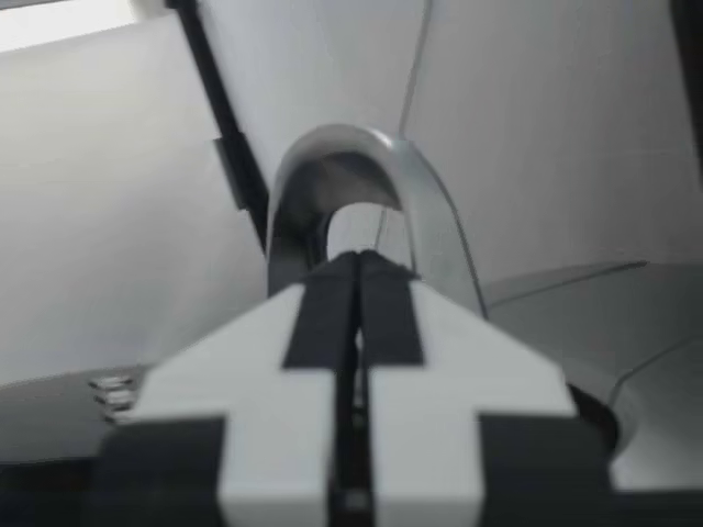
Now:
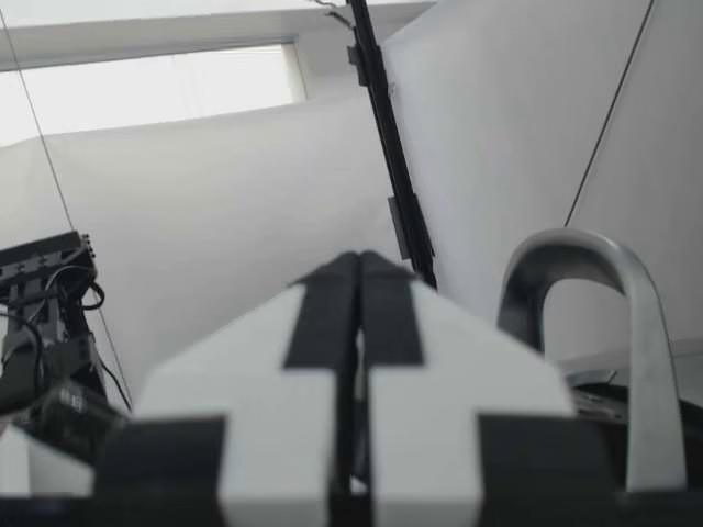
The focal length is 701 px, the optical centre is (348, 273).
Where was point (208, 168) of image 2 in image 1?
out of view
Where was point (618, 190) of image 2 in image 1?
[449, 102]
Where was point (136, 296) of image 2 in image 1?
out of view
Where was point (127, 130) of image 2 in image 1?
out of view
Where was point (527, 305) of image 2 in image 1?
[307, 249]
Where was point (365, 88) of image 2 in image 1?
[173, 11]
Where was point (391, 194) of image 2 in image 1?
[217, 136]
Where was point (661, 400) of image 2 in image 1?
hidden
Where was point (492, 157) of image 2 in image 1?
[314, 79]
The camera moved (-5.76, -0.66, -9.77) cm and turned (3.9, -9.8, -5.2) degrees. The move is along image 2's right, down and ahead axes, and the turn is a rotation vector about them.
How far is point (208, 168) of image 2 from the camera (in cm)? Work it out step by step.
In image 1: out of view, so can't triangulate
Depth: about 96.0 cm
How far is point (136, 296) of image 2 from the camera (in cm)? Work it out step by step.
In image 1: out of view, so can't triangulate
Depth: about 96.0 cm
